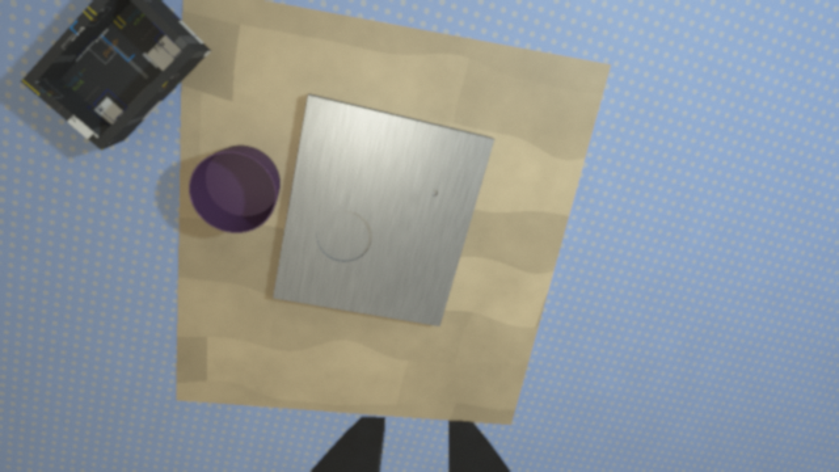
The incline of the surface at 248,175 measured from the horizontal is 0 degrees.
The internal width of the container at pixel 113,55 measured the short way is 52 millimeters.
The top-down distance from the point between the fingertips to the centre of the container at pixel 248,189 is 117 millimeters.
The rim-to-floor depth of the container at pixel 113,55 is 33 millimeters.
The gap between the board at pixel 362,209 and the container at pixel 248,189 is 9 millimeters.
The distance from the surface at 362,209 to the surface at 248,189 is 96 millimeters.
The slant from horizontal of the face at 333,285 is 0 degrees.
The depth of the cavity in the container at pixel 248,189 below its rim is 34 millimeters.
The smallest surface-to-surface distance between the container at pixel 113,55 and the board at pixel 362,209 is 79 millimeters.
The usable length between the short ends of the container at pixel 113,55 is 89 millimeters.
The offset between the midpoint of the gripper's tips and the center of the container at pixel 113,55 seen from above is 206 millimeters.
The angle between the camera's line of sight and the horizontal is 69 degrees.
